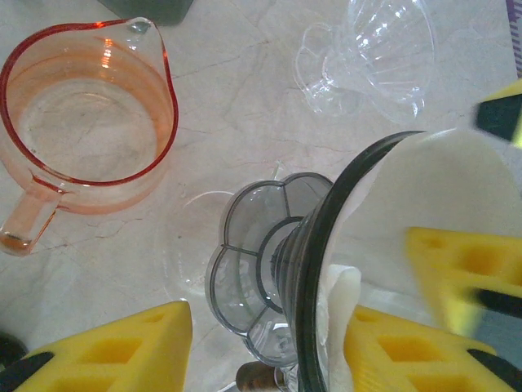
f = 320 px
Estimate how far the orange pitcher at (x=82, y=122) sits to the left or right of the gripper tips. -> Estimate: 12.0 cm left.
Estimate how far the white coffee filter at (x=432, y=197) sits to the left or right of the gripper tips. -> Estimate: 6.7 cm right.
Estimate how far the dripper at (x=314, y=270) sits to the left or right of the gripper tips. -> Estimate: 1.3 cm right.
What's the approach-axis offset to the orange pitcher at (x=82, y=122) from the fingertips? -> I'd say 15.2 cm.
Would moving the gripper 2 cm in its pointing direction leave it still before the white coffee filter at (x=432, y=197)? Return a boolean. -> true
